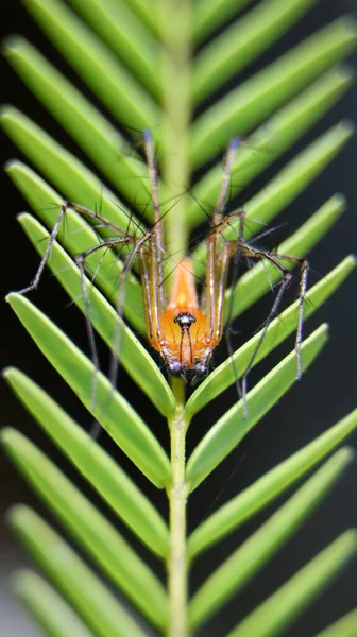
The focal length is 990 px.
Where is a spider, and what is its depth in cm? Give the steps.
Position in the image: (184, 307)
Edge pixels: (65, 203), (301, 364)
Size in pixels = √((301 - 65)² + (364 - 203)²) = 286 px
Real size ≈ 1.8 cm
Depth = focal length × real size / size in pixels = 990 × 1.8 / 286 = 6.2 cm
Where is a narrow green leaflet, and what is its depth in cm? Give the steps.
Position in the image: (105, 321)
Edge pixels: (22, 214), (173, 410)
Size in pixels = √((173 - 22)² + (410 - 214)²) = 247 px
Real size ≈ 1.3 cm
Depth = focal length × real size / size in pixels = 990 × 1.3 / 247 = 5.2 cm
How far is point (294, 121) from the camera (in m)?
0.058
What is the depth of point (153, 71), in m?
0.059
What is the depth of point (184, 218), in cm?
6.0
